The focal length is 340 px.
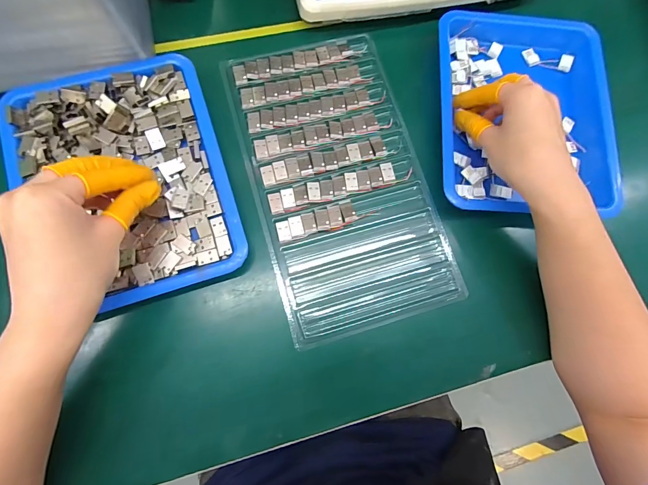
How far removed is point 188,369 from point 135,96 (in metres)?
0.250

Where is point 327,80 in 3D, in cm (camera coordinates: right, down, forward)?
(0.4, -16.4, 33.9)

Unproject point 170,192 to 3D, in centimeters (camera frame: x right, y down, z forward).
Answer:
(-13.6, -4.5, 29.9)

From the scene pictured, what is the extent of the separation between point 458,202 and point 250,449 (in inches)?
11.07

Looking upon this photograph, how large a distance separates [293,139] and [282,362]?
20.8 cm

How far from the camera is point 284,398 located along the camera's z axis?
0.939 feet

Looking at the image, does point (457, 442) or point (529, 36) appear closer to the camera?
point (529, 36)

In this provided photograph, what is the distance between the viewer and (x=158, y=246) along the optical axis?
0.295m

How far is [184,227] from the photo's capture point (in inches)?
11.91

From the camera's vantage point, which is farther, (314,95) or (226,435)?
(314,95)

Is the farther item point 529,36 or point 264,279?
point 529,36

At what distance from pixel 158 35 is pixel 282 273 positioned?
0.271m

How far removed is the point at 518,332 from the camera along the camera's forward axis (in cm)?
31.8

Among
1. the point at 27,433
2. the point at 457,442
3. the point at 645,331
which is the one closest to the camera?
the point at 27,433

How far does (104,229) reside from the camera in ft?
0.729

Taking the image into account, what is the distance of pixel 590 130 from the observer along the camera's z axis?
0.341m

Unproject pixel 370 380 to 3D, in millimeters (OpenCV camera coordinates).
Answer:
(40, 120, 293)

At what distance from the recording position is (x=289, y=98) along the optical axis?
1.099ft

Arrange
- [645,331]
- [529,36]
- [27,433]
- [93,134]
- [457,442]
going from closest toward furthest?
1. [27,433]
2. [645,331]
3. [93,134]
4. [529,36]
5. [457,442]

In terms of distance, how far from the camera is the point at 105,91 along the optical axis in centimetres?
30.0

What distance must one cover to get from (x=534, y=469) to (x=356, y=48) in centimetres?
124.3

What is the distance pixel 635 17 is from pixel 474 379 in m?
0.485

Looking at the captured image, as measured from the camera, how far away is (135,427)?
0.932ft
